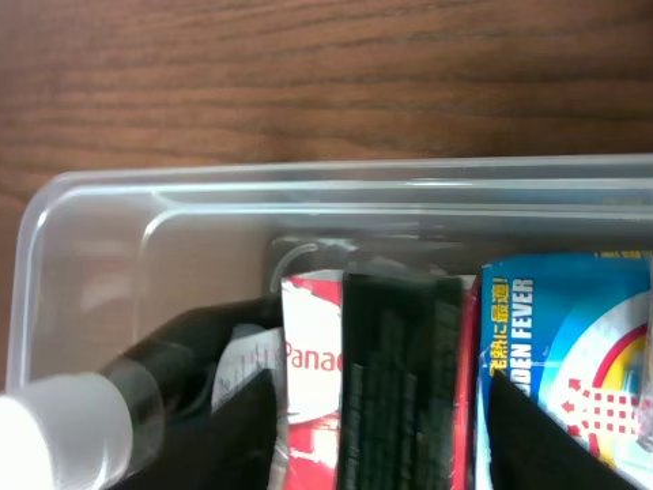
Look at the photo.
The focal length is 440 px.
For a straight-on approach to the container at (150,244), shift the end effector 3 inches left and 0 inches up.
By my estimate, the blue-and-yellow pack is 5 inches from the camera.
The left/right displacement of the blue-and-yellow pack relative to the tool tip is 2 inches right.
